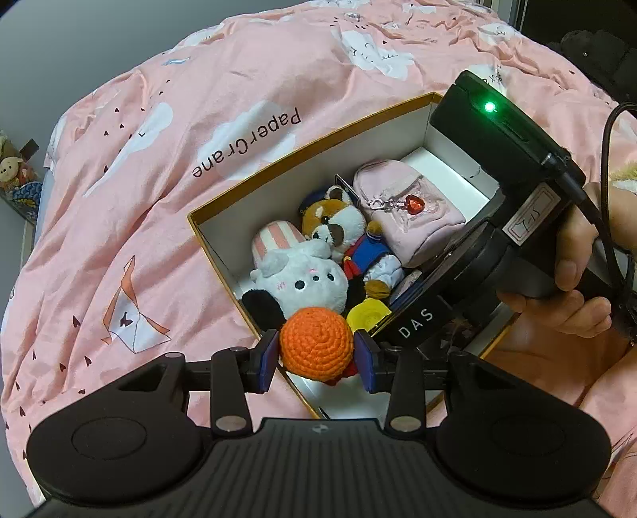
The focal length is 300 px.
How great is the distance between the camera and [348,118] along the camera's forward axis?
38.6 cm

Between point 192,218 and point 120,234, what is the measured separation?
0.578ft

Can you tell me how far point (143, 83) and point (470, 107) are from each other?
0.760m

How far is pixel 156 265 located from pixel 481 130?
329mm

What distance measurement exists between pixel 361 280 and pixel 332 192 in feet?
0.302

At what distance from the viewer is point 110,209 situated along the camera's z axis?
31.4 centimetres

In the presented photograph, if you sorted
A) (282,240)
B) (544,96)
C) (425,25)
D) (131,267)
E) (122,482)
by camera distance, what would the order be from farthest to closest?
(425,25) → (544,96) → (131,267) → (282,240) → (122,482)

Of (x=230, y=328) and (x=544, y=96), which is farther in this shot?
(x=544, y=96)

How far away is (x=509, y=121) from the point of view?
10.1cm

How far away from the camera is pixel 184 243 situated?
315mm

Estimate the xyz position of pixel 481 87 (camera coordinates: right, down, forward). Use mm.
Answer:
(75, -82, 104)

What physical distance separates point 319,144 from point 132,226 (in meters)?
0.257

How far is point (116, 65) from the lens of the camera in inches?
42.09

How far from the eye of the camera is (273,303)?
0.233m

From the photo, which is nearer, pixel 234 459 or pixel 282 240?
pixel 234 459

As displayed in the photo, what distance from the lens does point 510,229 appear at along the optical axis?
116 mm

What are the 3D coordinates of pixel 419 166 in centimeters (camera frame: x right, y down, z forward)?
(12.3, -12.2, 33.6)

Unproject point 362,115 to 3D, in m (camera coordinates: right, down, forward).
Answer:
(0.061, -0.215, 0.384)

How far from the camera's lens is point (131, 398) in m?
0.061

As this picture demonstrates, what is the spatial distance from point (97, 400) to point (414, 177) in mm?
307

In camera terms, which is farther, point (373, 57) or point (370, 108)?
point (373, 57)

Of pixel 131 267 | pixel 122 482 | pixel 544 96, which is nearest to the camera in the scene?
pixel 122 482

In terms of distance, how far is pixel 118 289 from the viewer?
11.31 inches
